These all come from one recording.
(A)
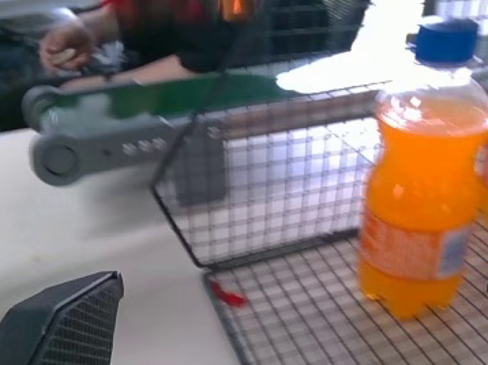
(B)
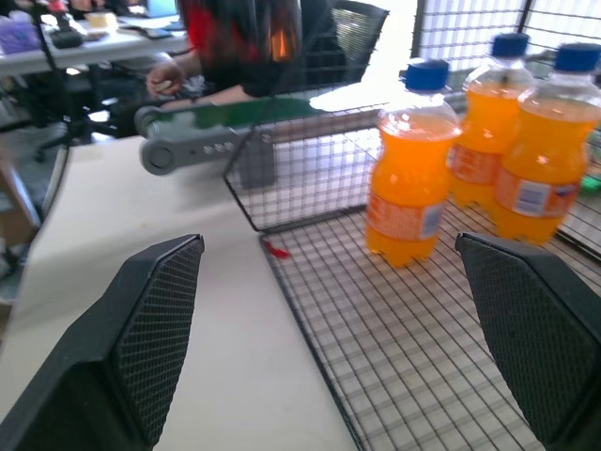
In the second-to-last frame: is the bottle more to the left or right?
right

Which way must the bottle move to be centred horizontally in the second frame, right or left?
left

